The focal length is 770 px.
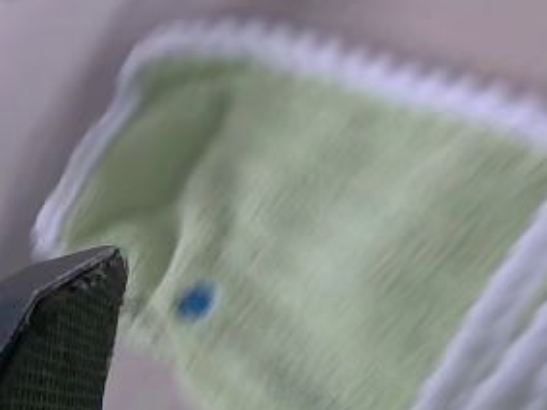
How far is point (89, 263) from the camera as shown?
0.09 meters

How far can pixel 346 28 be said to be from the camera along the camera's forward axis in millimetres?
236

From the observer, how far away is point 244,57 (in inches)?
9.93

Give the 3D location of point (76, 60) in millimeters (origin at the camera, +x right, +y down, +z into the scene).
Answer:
(-89, -65, 351)

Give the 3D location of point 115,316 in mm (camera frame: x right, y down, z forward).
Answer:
(-20, 14, 100)

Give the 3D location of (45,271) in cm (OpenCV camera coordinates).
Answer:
(-2.5, 0.7, 8.7)

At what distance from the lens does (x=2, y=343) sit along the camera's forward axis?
69mm

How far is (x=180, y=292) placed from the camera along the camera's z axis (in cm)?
22.2

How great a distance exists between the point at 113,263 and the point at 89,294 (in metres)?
0.01

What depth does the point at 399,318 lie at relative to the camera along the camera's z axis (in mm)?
174

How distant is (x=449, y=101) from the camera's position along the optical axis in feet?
0.63

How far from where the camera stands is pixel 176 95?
265 millimetres

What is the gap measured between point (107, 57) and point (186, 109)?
9.1 cm

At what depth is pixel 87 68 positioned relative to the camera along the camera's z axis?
0.34 m
